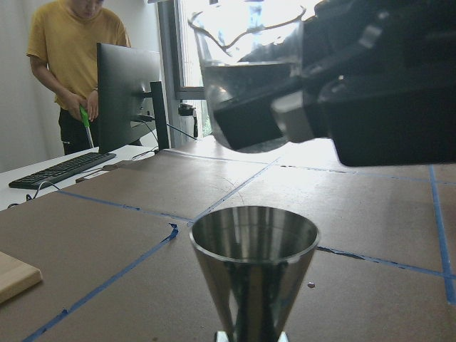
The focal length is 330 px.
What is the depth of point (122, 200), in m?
0.728
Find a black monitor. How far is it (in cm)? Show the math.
Position in the image: (127, 69)
Opposite edges: (129, 47), (130, 143)
Apparent size = √((130 - 129)² + (143 - 47)²) = 96 px
Actual size ≈ 31.3 cm
Distance from the camera = focal length · actual size / apparent size = 330 · 31.3 / 96 = 107.6 cm
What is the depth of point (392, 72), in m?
0.118
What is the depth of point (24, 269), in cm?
44.7
